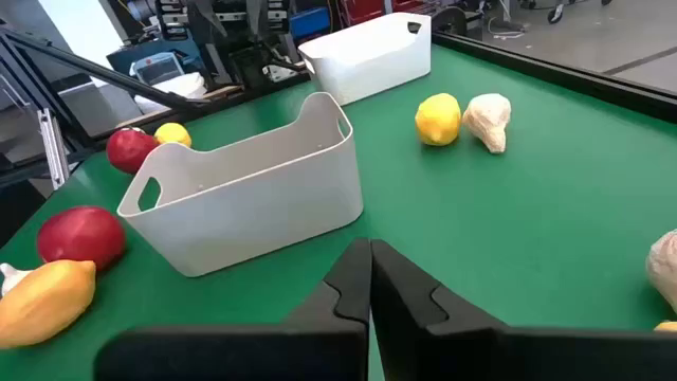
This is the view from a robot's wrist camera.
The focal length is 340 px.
[request] Suppose the robot wants the garlic bulb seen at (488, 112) dead centre in its view. Should it rotate the camera left or right?
[reply] Right
[request] From which side should air be blown at the garlic bulb to move it toward the photo's middle, right or left?
[reply] Right
[request] Sweeping right in the camera image, does the gripper travel toward or away from the lemon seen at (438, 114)?
[reply] Toward
